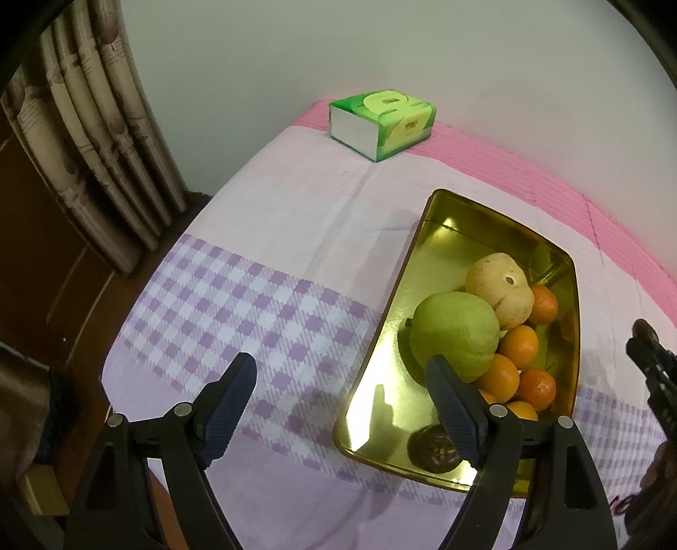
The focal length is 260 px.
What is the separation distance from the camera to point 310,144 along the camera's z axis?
0.331m

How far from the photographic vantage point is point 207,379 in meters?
0.181

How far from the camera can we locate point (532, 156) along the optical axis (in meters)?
0.336

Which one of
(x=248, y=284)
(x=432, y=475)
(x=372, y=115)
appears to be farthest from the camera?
(x=372, y=115)

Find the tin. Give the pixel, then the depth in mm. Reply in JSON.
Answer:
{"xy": [448, 220], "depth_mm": 248}

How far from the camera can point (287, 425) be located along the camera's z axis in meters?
0.168

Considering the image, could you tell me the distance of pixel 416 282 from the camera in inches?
8.85

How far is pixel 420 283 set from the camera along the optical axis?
0.225 m

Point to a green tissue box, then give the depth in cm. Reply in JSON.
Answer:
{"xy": [381, 123], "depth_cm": 26.2}

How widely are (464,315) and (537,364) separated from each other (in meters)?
0.131

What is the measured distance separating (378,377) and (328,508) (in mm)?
112

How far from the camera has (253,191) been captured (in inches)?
11.09

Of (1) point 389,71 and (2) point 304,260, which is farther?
(1) point 389,71

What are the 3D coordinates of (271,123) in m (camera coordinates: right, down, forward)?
(-0.162, -0.385, 0.520)

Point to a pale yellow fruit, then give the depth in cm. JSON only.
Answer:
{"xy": [499, 285], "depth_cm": 17.3}

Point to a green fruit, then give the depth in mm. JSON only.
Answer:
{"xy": [454, 334], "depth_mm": 141}

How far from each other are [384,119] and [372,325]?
0.242 meters

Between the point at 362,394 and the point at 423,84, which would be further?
the point at 423,84

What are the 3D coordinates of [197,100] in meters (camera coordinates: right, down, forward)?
(-0.387, -0.506, 0.497)

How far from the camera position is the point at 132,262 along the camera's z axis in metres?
0.762

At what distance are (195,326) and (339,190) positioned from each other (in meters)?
0.207
